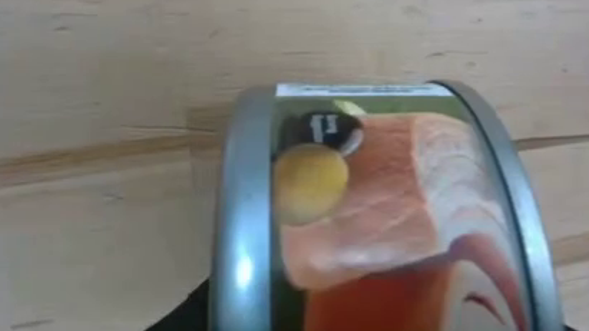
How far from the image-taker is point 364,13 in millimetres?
120

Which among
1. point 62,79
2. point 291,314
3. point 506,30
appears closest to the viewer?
point 291,314

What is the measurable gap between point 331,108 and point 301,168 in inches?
0.49

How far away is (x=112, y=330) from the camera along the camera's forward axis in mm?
124

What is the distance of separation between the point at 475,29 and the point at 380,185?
0.288 ft

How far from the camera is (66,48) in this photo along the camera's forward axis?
0.342 feet

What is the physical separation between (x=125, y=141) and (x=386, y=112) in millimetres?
70

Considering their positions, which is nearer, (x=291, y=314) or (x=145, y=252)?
(x=291, y=314)

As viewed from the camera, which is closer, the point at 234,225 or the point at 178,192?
the point at 234,225

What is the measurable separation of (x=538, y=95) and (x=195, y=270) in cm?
11.3

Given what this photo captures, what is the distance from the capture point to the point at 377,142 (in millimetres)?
65

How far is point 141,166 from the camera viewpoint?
115 millimetres

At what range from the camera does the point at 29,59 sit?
0.103 m

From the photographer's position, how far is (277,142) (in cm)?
6.4

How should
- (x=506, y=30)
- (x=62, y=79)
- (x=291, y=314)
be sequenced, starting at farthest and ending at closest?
(x=506, y=30)
(x=62, y=79)
(x=291, y=314)

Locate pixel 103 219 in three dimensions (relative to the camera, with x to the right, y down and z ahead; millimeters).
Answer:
(-48, 14, 116)

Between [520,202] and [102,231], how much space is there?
9.6 cm

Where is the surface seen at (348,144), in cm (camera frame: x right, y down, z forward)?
(0.7, -0.3, 6.4)

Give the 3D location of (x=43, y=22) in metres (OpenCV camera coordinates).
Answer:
(-0.055, -0.031, 0.102)

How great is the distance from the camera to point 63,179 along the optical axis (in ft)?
0.365

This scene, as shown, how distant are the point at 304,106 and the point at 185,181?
2.33 inches

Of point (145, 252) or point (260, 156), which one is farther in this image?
point (145, 252)

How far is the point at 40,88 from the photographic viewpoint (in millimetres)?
105
